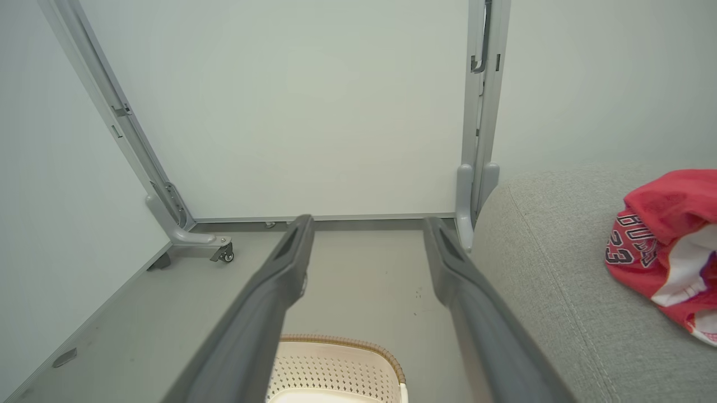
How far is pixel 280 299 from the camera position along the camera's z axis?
0.081 metres

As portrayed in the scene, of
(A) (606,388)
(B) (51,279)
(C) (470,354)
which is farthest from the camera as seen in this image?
(B) (51,279)

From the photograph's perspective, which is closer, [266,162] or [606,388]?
[606,388]

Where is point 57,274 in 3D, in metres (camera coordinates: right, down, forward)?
(-0.696, 0.172, 0.604)

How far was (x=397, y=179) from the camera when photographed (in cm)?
80.0

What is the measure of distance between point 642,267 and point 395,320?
48.7 cm

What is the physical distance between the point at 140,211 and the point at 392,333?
79.7 centimetres

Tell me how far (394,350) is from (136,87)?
3.203 ft

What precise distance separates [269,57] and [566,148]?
30.39 inches

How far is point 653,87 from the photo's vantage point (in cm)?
57.2

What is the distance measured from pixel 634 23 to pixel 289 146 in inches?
32.83

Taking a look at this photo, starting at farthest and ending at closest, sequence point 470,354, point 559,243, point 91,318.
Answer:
1. point 91,318
2. point 559,243
3. point 470,354

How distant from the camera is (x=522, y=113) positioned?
2.143 feet

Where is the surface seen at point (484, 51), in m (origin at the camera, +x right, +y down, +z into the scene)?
(0.285, -0.334, 0.606)

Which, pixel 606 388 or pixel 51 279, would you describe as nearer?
pixel 606 388

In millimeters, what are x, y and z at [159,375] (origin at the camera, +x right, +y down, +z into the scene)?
(-454, 402, 609)

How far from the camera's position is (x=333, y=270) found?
0.802 metres

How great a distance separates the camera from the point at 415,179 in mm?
791

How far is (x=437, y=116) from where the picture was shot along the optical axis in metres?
0.689

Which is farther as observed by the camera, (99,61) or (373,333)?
(99,61)

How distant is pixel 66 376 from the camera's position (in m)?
0.633

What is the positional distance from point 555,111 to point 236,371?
799 mm

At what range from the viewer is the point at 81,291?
65.1 centimetres
